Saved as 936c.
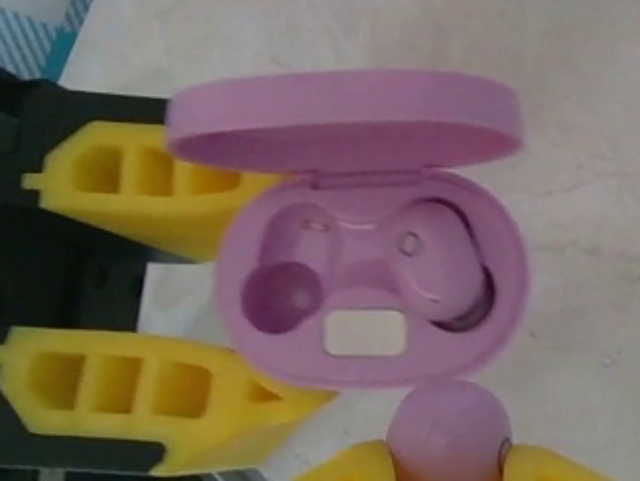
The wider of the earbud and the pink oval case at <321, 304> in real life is the pink oval case.
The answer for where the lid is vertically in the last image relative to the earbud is up.
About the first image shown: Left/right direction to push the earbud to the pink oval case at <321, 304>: left.
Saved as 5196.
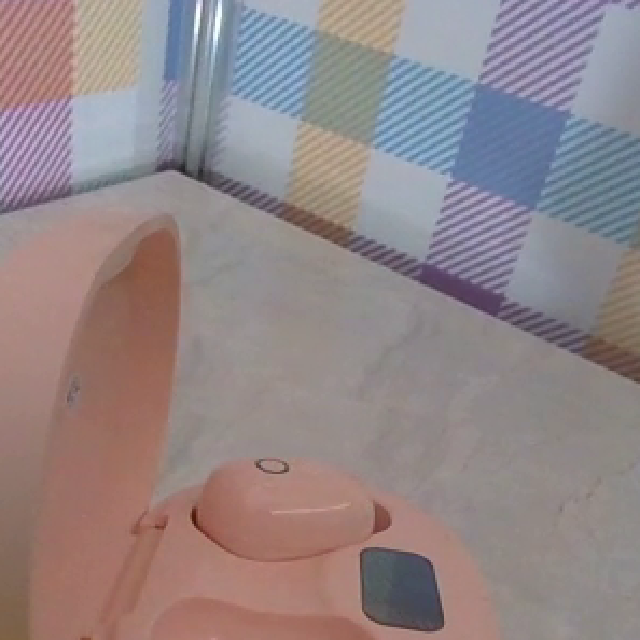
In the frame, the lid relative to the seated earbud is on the left.
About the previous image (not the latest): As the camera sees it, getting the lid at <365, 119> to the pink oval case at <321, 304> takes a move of 11 mm left, 31 mm down and 32 mm forward.
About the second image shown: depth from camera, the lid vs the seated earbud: closer
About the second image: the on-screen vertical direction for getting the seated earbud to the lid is up
